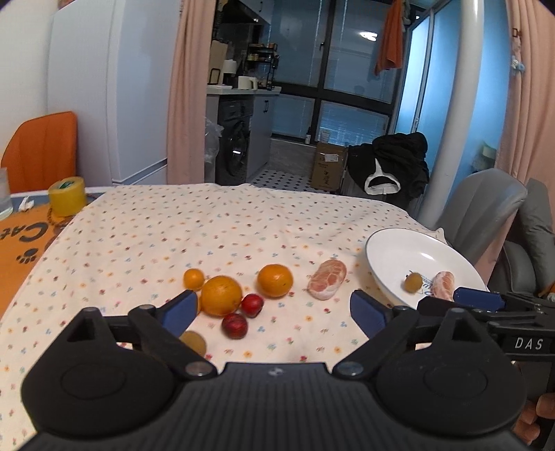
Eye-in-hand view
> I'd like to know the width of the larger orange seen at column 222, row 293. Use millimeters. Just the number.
40
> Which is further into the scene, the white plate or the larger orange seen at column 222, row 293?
white plate
